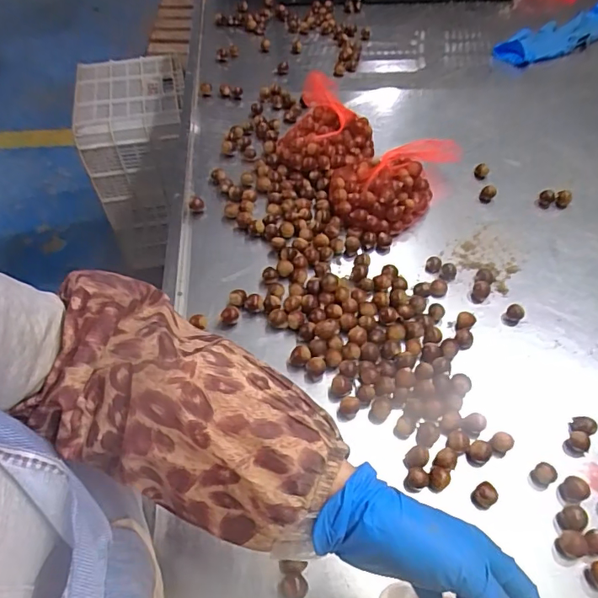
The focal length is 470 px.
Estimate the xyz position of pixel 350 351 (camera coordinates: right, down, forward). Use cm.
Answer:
(6.1, 6.2, 56.1)

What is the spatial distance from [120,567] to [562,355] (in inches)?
20.72

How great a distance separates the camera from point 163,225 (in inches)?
58.54

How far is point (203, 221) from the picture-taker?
712mm

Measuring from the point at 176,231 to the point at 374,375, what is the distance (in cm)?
111.9

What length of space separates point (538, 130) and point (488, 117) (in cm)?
8.9

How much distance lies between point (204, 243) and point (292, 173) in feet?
0.597

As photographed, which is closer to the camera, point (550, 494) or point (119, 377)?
point (119, 377)

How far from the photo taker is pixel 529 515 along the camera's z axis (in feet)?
1.555

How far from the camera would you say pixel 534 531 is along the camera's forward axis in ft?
1.526

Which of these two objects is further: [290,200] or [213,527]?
[290,200]

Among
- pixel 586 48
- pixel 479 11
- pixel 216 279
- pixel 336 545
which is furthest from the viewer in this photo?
pixel 479 11

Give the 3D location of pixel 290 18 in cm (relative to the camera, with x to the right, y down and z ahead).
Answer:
(-1.7, -60.4, 102.4)

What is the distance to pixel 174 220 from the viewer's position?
146.4 centimetres

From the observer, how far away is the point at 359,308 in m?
0.603

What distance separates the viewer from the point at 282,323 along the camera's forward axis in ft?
1.949

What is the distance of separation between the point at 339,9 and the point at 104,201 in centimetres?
84.1

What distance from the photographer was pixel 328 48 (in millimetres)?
996

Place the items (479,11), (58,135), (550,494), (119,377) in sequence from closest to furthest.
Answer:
1. (119,377)
2. (550,494)
3. (479,11)
4. (58,135)

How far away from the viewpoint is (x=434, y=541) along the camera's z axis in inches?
9.75

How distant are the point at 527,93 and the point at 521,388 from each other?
601 mm

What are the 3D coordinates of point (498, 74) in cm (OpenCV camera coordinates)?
(39.7, -44.7, 94.7)

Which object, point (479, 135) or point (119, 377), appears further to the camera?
point (479, 135)
